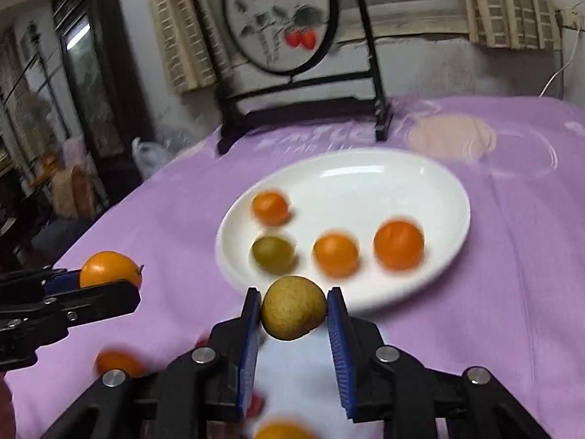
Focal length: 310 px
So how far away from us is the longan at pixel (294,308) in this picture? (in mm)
Maybe 111 mm.

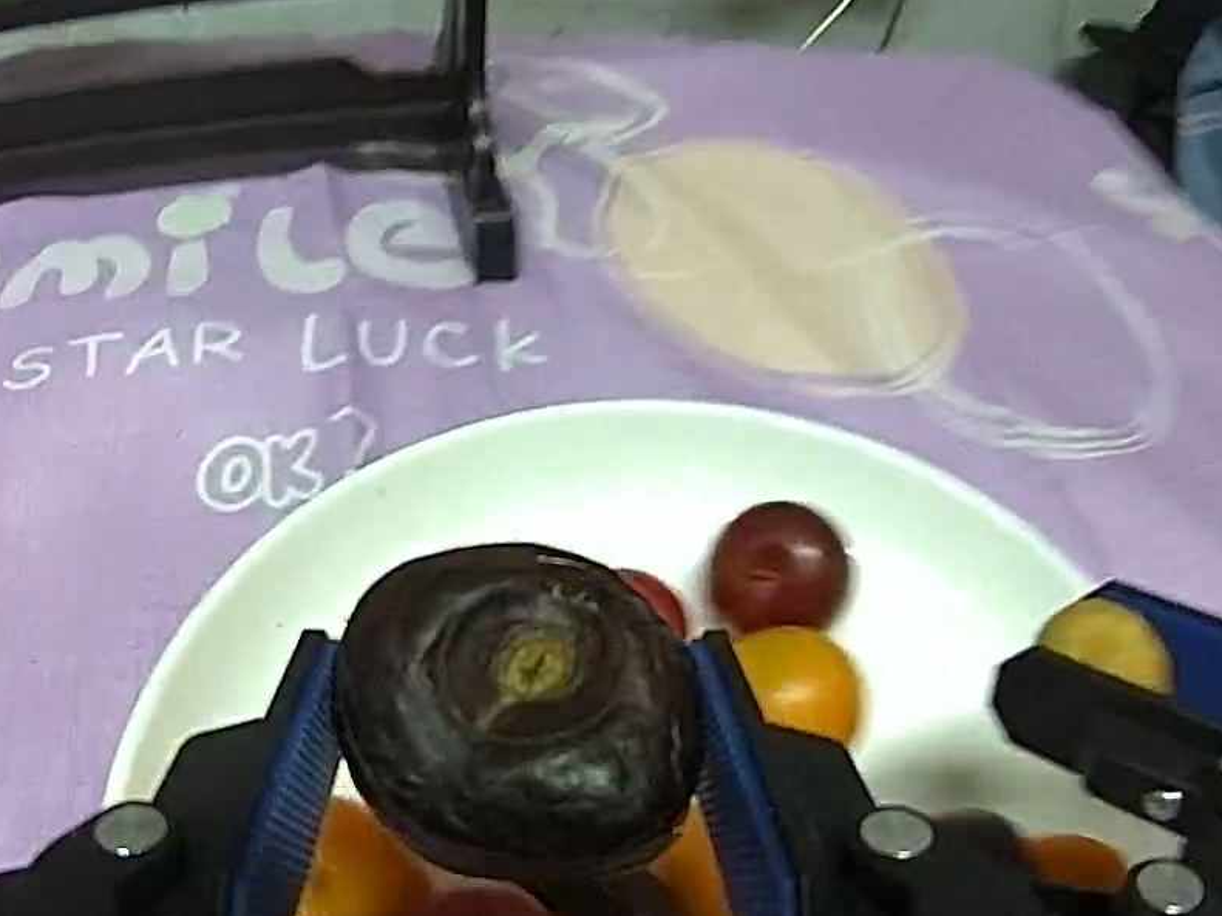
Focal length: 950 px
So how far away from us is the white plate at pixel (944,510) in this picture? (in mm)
Maybe 247 mm.

